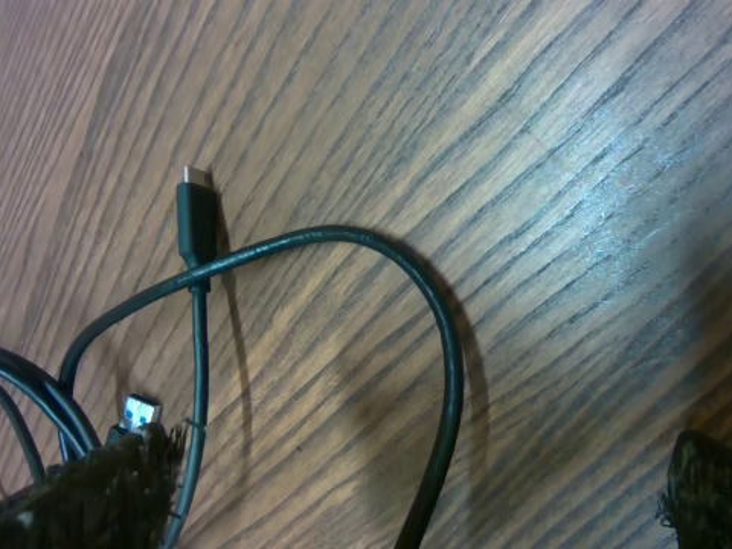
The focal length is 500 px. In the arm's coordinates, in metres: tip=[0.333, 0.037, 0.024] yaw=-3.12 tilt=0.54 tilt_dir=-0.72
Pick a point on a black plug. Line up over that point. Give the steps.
Black plug: at (197, 199)
Going straight down, the gripper lands at: (488, 398)
Gap right in the picture ≈ -0.098 m
Gap up in the picture ≈ 0.053 m
Picture right, in the arm's axes = (cos(yaw), sin(yaw)) = (cos(-3.12), sin(-3.12)) = (-1.000, -0.022)
Picture up, in the arm's axes = (-sin(yaw), cos(yaw)) = (0.022, -1.000)
Move = gap right × picture right + gap up × picture up = -0.098 × (-1.000, -0.022) + 0.053 × (0.022, -1.000) = (0.099, -0.051) m
New position = tip + move = (0.333, 0.037) + (0.099, -0.051) = (0.432, -0.014) m
Distance to move = √(0.099² + (-0.051)²) = 0.111 m
Lined up before moving (within 0.02 m)? 0.111 ≥ 0.02, so no
